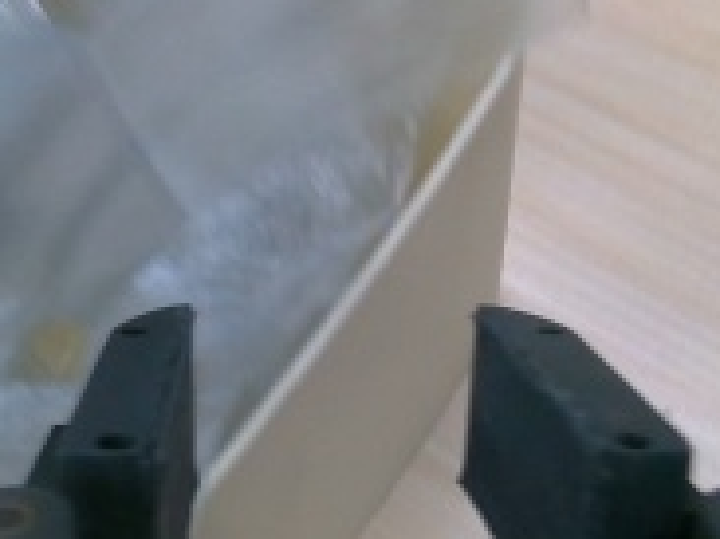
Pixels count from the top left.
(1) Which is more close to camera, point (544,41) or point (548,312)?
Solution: Weighing point (544,41) against point (548,312) for camera distance, the nearer is point (548,312).
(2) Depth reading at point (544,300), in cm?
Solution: Point (544,300) has a depth from the camera of 30.2 centimeters.
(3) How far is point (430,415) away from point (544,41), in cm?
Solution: Straight-line distance, point (430,415) to point (544,41): 16.3 centimeters.
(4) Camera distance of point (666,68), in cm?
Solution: Point (666,68) has a depth from the camera of 33.7 centimeters.
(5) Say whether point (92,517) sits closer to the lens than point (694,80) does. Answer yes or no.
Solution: yes
